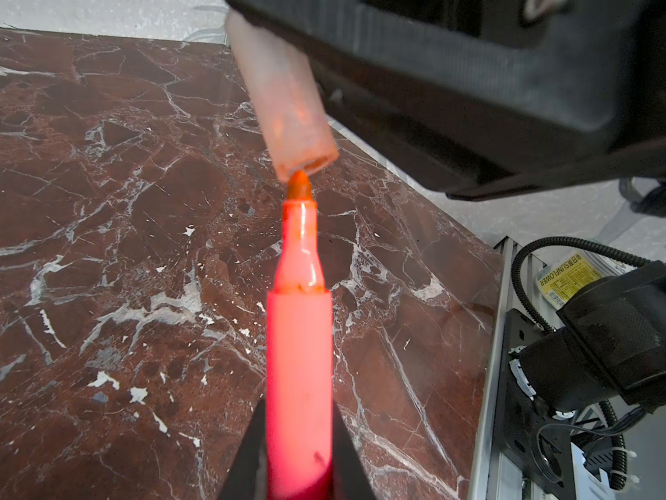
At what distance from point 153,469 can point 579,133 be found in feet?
0.731

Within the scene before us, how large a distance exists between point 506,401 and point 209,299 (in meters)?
0.295

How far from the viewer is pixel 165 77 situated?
0.435 metres

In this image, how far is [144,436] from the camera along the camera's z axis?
16.4cm

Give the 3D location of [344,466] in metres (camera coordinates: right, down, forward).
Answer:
(0.002, 0.047, 0.069)

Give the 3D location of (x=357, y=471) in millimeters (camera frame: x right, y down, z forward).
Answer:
(5, 47, 68)

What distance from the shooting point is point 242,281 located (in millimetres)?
265

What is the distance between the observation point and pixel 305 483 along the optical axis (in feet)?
0.212

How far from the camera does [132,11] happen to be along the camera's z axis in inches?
19.15

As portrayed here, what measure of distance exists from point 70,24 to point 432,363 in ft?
2.267

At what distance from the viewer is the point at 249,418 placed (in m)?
0.197

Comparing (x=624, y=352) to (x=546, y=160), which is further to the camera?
(x=624, y=352)

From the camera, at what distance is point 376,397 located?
0.254 meters

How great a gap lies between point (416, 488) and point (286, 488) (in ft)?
0.677

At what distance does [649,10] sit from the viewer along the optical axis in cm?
5.7

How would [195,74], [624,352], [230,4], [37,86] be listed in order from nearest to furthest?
[230,4]
[624,352]
[37,86]
[195,74]

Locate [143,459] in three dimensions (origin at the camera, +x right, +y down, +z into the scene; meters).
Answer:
(-0.109, 0.112, 0.158)

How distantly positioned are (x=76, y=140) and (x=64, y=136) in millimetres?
11

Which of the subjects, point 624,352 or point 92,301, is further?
point 624,352

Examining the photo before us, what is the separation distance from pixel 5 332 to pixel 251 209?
0.731 ft

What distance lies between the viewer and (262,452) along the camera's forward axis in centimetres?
7.2

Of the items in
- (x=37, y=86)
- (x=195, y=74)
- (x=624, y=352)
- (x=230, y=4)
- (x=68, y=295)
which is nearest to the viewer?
(x=230, y=4)

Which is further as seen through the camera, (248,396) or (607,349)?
(607,349)
